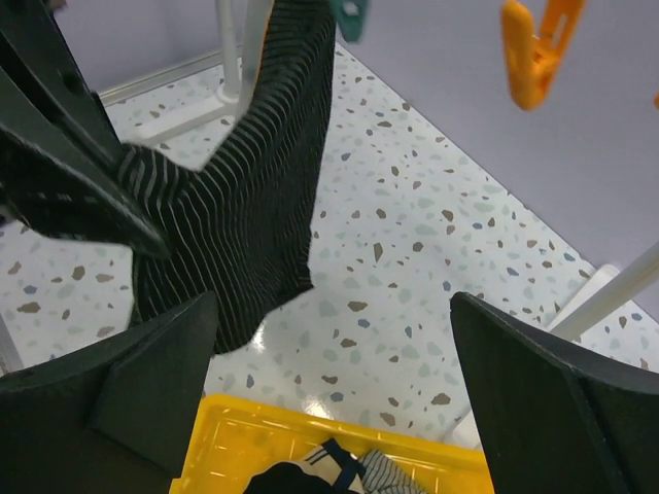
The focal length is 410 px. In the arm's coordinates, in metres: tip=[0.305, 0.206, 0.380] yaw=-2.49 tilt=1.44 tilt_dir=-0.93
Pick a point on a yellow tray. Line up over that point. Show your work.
Yellow tray: at (241, 436)
Going straight down, the gripper lands at: (305, 434)
Gap right in the picture ≈ -0.071 m
Gap up in the picture ≈ 0.000 m
Picture right, in the arm's axes = (cos(yaw), sin(yaw)) = (cos(-2.49), sin(-2.49)) = (-0.795, -0.606)
Picture up, in the arm's axes = (-sin(yaw), cos(yaw)) = (0.606, -0.795)
Move = gap right * picture right + gap up * picture up = -0.071 * (-0.795, -0.606) + 0.000 * (0.606, -0.795) = (0.056, 0.043) m
Goal = tip + move = (0.305, 0.206) + (0.056, 0.043) = (0.361, 0.249) m
Length of the move = sqrt(0.056^2 + 0.043^2) = 0.071 m
Already lined up (within 0.02 m)? 0.071 >= 0.02, so no
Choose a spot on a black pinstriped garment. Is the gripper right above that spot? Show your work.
Black pinstriped garment: at (234, 216)
Going straight down, the gripper lands at: (305, 434)
Gap right in the picture ≈ -0.047 m
Gap up in the picture ≈ 0.054 m
Picture right, in the arm's axes = (cos(yaw), sin(yaw)) = (cos(-2.49), sin(-2.49)) = (-0.795, -0.606)
Picture up, in the arm's axes = (-sin(yaw), cos(yaw)) = (0.606, -0.795)
Move = gap right * picture right + gap up * picture up = -0.047 * (-0.795, -0.606) + 0.054 * (0.606, -0.795) = (0.070, -0.014) m
Goal = tip + move = (0.305, 0.206) + (0.070, -0.014) = (0.375, 0.192) m
Length of the move = sqrt(0.070^2 + (-0.014)^2) = 0.071 m
Lined up (within 0.02 m)? 0.071 >= 0.02, so no
